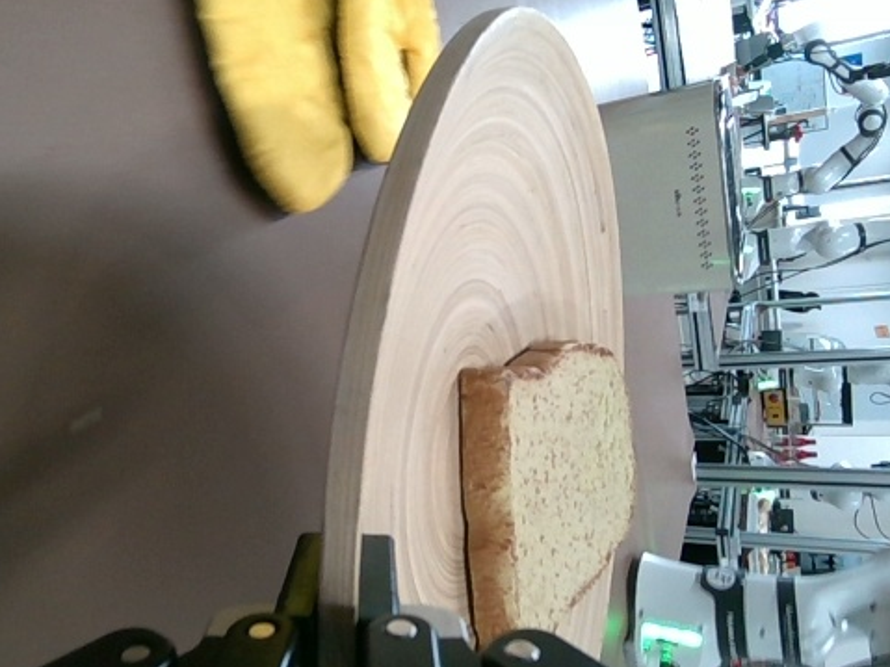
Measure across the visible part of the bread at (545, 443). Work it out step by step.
Real span ≈ 10.6 cm
Endpoints: (539, 343), (558, 623)
Apparent span = sqrt((558 - 539)^2 + (623 - 343)^2) = 281 px
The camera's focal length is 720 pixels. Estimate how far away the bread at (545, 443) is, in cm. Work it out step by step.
Distance = focal length * real span / apparent span = 720 * 10.6 / 281 = 27.2 cm
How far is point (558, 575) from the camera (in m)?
0.270
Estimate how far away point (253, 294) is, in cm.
36.0
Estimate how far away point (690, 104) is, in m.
0.815
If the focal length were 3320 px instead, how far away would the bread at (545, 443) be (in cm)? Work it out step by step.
Distance = focal length * real span / apparent span = 3320 * 10.6 / 281 = 125.2 cm
